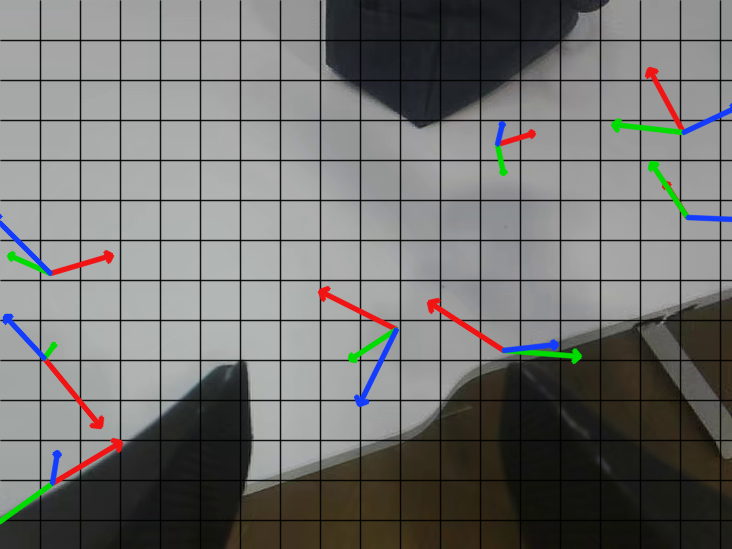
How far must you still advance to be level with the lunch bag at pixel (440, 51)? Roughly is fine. 362 mm.
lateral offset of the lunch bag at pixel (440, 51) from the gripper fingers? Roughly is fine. Right: 53 mm.
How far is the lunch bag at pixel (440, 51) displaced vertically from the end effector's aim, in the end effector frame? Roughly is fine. Up: 63 mm.
